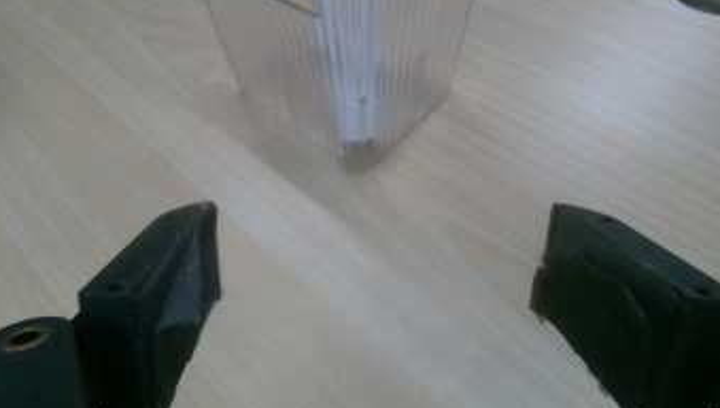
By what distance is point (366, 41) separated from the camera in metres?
0.163

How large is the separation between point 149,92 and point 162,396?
0.242 meters

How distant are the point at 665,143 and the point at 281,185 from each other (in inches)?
7.81

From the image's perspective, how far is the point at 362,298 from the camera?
7.78 inches

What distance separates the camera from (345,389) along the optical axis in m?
0.178

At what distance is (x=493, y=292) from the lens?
0.653ft

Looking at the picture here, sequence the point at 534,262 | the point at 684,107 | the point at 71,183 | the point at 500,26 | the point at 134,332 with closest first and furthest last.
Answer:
the point at 134,332
the point at 534,262
the point at 71,183
the point at 684,107
the point at 500,26

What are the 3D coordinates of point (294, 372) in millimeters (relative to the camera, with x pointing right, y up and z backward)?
(-26, -67, -181)

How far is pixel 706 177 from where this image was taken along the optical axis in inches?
9.12

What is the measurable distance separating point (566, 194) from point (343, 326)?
0.124 meters

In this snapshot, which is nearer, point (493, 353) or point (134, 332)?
point (134, 332)

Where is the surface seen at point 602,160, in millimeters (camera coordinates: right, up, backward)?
(121, 22, -237)

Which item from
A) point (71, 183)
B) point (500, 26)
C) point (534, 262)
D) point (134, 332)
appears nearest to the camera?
point (134, 332)

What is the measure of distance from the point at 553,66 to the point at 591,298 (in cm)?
22.8

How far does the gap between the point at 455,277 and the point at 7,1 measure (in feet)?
1.250

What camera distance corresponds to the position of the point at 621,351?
3.09 inches

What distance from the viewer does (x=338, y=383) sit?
17.9cm

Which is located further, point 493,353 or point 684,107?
point 684,107

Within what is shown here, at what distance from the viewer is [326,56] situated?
0.588 ft

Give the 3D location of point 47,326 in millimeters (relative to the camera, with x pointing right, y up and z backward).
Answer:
(-44, -17, -62)

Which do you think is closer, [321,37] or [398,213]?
[321,37]

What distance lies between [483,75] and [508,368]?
0.168 meters

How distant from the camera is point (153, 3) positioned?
322 millimetres
